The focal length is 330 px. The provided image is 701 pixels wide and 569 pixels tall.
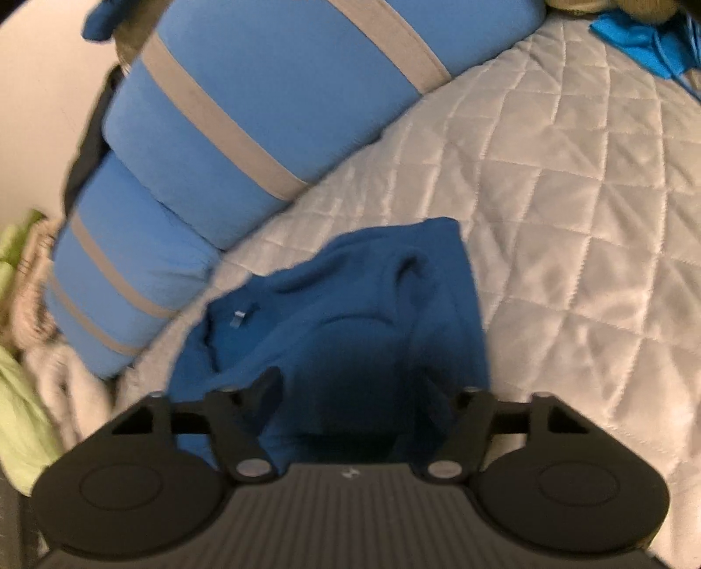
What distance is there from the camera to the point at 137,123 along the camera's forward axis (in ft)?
1.11

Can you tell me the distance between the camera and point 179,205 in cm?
42.5

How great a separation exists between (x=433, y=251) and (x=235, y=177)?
0.975 feet

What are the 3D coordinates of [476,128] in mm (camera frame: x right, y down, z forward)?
(100, -133, 219)

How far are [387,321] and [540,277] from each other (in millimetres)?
90

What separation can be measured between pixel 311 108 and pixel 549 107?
0.792ft

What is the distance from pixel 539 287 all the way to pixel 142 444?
181 millimetres

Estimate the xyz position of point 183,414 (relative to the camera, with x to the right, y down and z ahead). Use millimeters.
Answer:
(-47, 34, 81)

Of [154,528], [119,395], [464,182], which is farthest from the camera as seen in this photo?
[119,395]

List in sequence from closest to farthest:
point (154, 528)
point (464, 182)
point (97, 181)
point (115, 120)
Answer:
1. point (154, 528)
2. point (464, 182)
3. point (115, 120)
4. point (97, 181)

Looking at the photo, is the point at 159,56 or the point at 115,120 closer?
the point at 159,56

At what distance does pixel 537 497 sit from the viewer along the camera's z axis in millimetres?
43

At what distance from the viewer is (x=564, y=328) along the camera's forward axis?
136mm

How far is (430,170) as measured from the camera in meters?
0.24

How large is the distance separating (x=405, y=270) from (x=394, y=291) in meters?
0.02

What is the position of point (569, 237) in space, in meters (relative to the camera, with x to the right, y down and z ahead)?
(0.122, -0.033, 0.149)

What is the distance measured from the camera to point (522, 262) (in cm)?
16.7

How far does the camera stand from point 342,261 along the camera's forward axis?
0.26 metres

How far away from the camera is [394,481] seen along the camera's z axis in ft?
0.17

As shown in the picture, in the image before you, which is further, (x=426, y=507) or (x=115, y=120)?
(x=115, y=120)

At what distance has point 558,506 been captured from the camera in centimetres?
3.9

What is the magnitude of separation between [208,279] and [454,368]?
0.46 m

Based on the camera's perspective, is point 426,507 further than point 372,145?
No
